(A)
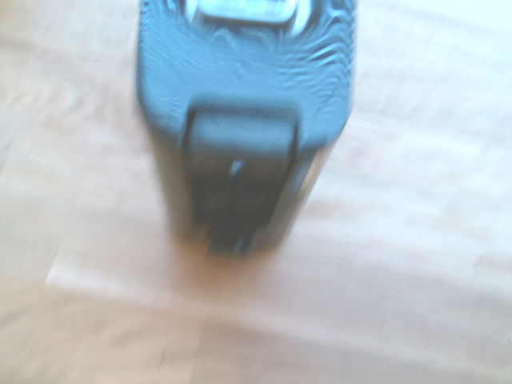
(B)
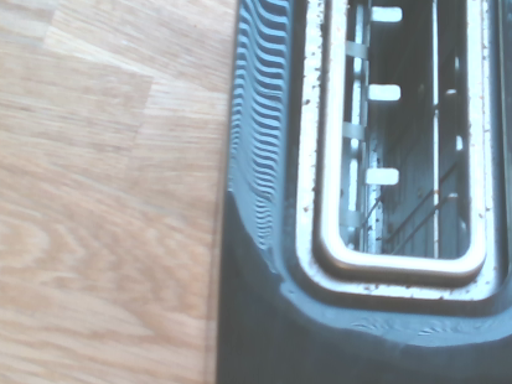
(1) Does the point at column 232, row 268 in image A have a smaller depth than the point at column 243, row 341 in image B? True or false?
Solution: false
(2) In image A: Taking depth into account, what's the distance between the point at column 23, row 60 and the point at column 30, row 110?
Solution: 1.5 inches
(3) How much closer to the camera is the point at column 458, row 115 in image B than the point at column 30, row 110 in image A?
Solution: 6.1 inches
